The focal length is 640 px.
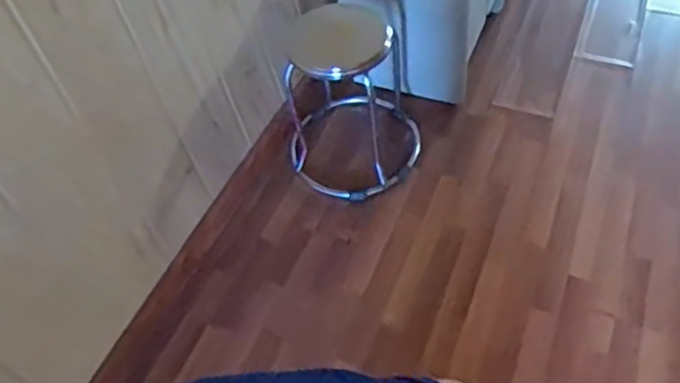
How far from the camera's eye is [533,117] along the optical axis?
1794 millimetres

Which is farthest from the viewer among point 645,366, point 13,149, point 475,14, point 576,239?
point 475,14

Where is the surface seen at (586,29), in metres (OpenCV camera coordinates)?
(0.805, -0.527, 1.986)

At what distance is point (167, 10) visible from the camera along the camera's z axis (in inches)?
54.94

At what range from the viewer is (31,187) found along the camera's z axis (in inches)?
51.28

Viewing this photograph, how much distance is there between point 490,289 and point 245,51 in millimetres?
862

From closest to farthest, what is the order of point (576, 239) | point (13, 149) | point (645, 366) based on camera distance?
point (13, 149), point (645, 366), point (576, 239)

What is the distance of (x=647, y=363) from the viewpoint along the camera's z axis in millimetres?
1374

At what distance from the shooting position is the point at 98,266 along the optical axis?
1.558 metres

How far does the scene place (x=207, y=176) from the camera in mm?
1737

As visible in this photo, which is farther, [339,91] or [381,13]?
[339,91]

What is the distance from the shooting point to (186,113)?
62.92 inches

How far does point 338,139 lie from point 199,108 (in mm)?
372

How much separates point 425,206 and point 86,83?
868mm

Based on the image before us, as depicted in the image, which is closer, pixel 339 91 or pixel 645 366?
pixel 645 366

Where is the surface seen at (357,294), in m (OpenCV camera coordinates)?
(0.046, 0.248, 1.587)

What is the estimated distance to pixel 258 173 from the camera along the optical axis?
68.16 inches

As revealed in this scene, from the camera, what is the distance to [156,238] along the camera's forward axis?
1632 mm

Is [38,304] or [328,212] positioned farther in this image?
[328,212]

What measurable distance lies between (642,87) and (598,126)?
0.222m

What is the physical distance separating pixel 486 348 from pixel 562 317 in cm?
19.4

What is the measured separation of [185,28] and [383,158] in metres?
0.613

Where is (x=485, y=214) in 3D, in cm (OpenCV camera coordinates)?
(38.1, 6.0, 165.0)
